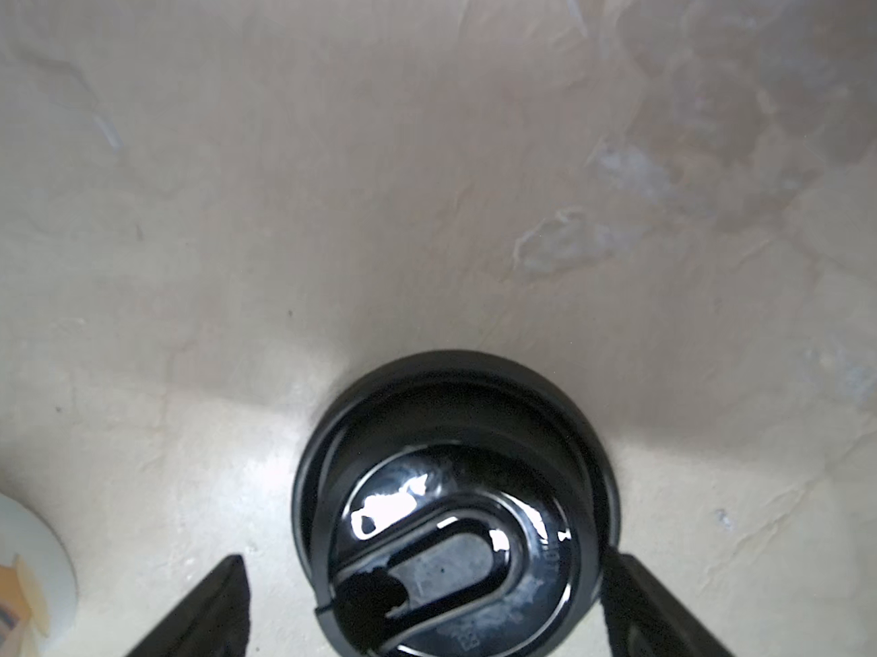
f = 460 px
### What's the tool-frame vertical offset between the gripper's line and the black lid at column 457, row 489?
Up: 6 millimeters.

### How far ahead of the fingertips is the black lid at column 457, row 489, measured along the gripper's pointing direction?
20 millimeters.

